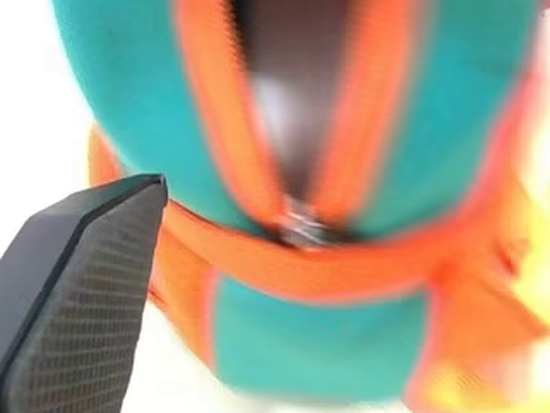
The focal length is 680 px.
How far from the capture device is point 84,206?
0.082 m

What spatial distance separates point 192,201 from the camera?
11.7 cm

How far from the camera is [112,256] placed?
3.22 inches

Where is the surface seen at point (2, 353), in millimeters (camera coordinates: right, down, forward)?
(-24, 13, 64)

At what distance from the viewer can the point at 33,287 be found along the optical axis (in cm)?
7.0

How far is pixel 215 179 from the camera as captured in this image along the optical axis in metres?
0.111

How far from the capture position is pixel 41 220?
8.0cm

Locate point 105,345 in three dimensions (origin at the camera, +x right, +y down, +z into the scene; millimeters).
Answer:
(-19, 16, 82)

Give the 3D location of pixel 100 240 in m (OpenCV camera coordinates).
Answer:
(-0.019, 0.004, 0.078)

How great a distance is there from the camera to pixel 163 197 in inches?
3.80

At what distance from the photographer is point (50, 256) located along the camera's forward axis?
0.239ft

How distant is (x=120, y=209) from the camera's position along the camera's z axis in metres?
0.084
